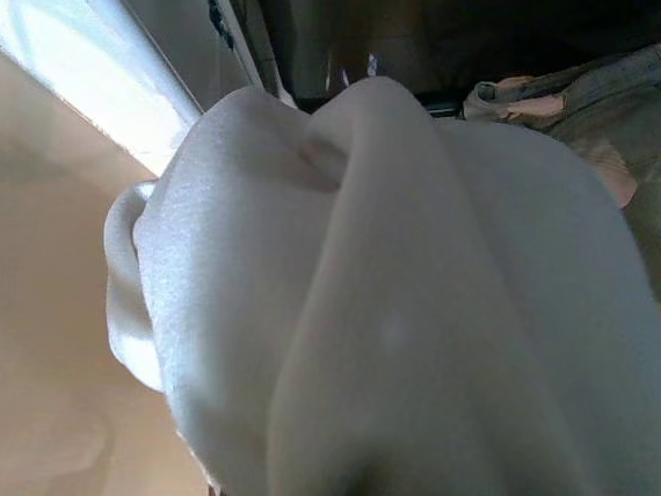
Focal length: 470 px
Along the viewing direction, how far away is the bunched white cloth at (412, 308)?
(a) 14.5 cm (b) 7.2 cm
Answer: b
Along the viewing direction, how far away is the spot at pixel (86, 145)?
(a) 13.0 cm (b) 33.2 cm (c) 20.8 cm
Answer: b
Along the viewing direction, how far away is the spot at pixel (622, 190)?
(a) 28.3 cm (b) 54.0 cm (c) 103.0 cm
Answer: b
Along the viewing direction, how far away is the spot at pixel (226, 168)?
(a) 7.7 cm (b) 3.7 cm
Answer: a
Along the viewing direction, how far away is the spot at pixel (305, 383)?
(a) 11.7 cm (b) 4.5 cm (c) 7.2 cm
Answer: c
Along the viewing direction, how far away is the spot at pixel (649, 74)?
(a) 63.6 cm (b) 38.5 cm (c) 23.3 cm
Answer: a
